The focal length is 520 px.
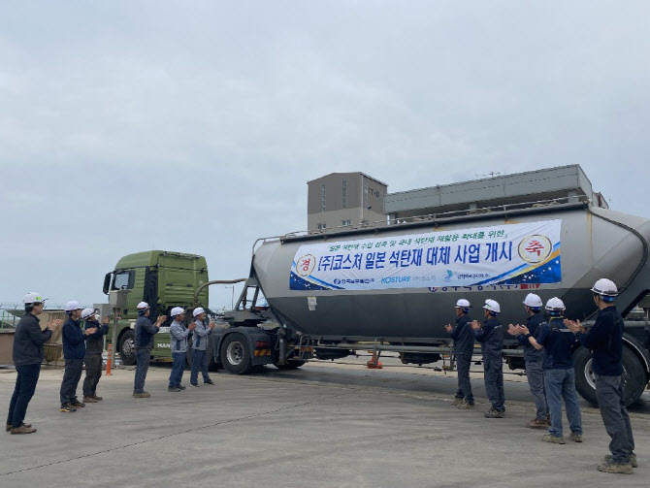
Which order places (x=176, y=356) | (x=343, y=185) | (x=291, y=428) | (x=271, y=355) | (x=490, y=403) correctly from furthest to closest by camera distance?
(x=343, y=185), (x=271, y=355), (x=176, y=356), (x=490, y=403), (x=291, y=428)

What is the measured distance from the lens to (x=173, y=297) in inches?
709

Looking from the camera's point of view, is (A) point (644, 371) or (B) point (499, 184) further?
(B) point (499, 184)

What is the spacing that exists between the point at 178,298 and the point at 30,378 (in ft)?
35.0

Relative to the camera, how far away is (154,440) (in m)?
7.21

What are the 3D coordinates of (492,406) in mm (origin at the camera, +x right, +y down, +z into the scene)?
(2890, 2815, 9062)

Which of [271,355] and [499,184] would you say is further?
[499,184]

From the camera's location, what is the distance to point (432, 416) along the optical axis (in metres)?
9.12

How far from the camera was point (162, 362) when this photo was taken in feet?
64.6

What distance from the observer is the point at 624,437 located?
19.2ft

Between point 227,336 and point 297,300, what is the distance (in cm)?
286

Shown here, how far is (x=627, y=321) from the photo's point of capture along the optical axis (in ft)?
33.2

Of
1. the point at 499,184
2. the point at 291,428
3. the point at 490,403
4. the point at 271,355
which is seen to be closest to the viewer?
the point at 291,428

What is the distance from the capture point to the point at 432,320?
11969 mm

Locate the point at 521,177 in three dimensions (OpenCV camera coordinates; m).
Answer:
(13.00, -4.43, 34.72)

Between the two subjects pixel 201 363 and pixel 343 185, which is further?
pixel 343 185

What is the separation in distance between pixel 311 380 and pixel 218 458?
8178mm

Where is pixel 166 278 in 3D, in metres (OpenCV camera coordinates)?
(-5.43, 1.20, 17.97)

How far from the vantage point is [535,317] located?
26.8ft

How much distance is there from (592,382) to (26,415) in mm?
10184

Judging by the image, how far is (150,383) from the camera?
531 inches

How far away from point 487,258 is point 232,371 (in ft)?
26.9

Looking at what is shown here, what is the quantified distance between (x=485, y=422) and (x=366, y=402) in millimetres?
2698
